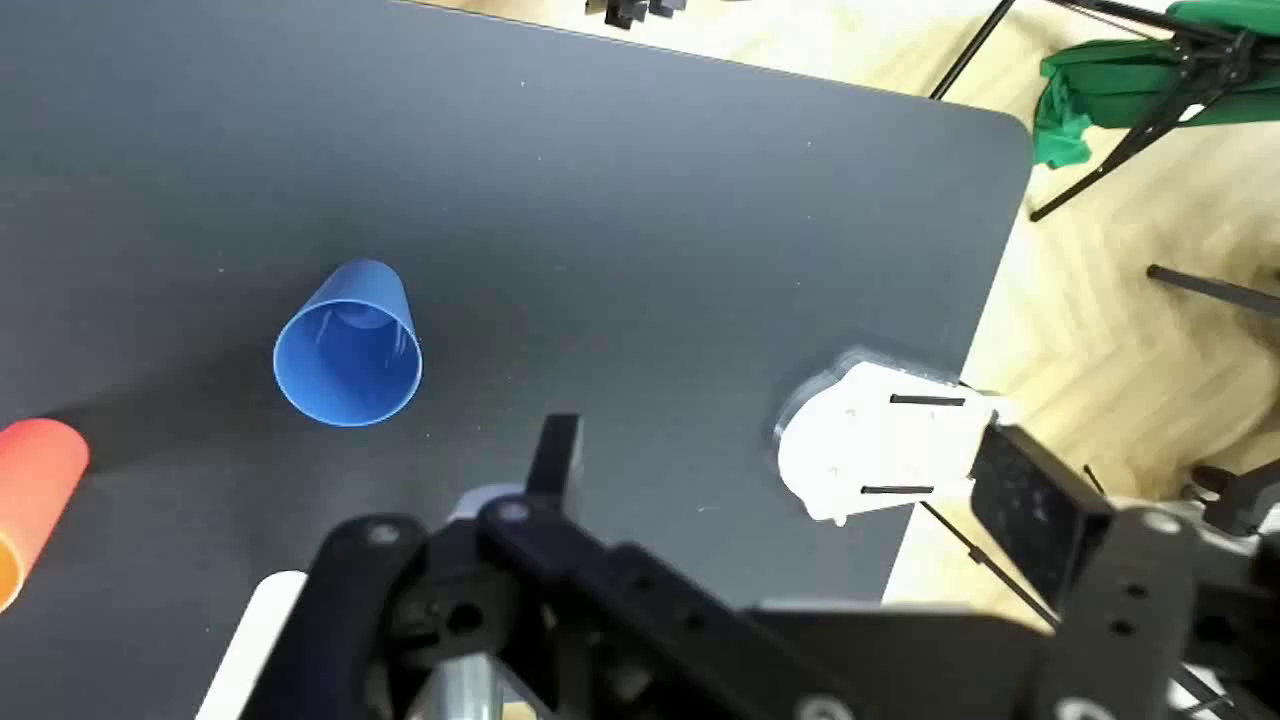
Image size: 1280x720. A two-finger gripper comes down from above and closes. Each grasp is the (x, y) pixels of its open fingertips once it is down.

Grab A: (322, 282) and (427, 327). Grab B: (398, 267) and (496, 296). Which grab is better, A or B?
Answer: A

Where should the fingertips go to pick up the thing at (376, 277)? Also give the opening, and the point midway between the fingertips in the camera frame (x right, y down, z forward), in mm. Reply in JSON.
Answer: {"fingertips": [[326, 290], [425, 316]], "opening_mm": 65, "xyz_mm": [-180, -40, 496]}

